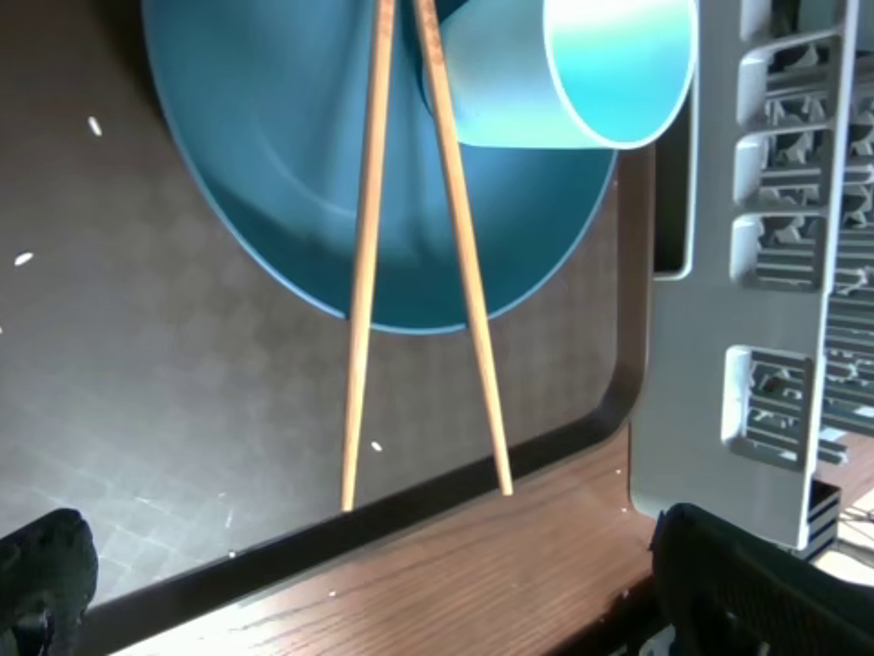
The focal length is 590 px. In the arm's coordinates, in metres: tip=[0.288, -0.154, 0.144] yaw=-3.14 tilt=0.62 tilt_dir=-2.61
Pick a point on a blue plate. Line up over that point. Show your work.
Blue plate: pixel (257, 61)
Spot straight below the gripper: (155, 363)
Offset right in the picture: about 0.041 m
Offset up in the picture: about 0.113 m
Picture right, in the arm's axes = (cos(yaw), sin(yaw)) = (cos(-3.14), sin(-3.14)) = (-1.000, -0.002)
Picture up, in the arm's axes = (-sin(yaw), cos(yaw)) = (0.002, -1.000)
Move = offset right * picture right + offset up * picture up = 0.041 * (-1.000, -0.002) + 0.113 * (0.002, -1.000) = (-0.041, -0.113) m
New position = tip + move = (0.288, -0.154) + (-0.041, -0.113) = (0.247, -0.267) m
Distance to move = sqrt((-0.041)^2 + (-0.113)^2) = 0.120 m
Already lined up (within 0.02 m)? 0.120 >= 0.02, so no
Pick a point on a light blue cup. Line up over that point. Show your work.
Light blue cup: pixel (572, 70)
Spot straight below the gripper: (155, 363)
Offset right in the picture: about 0.164 m
Offset up in the picture: about 0.119 m
Picture right, in the arm's axes = (cos(yaw), sin(yaw)) = (cos(-3.14), sin(-3.14)) = (-1.000, -0.002)
Picture up, in the arm's axes = (-sin(yaw), cos(yaw)) = (0.002, -1.000)
Move = offset right * picture right + offset up * picture up = 0.164 * (-1.000, -0.002) + 0.119 * (0.002, -1.000) = (-0.164, -0.119) m
New position = tip + move = (0.288, -0.154) + (-0.164, -0.119) = (0.124, -0.273) m
Distance to move = sqrt((-0.164)^2 + (-0.119)^2) = 0.203 m
Already lined up (within 0.02 m)? 0.203 >= 0.02, so no
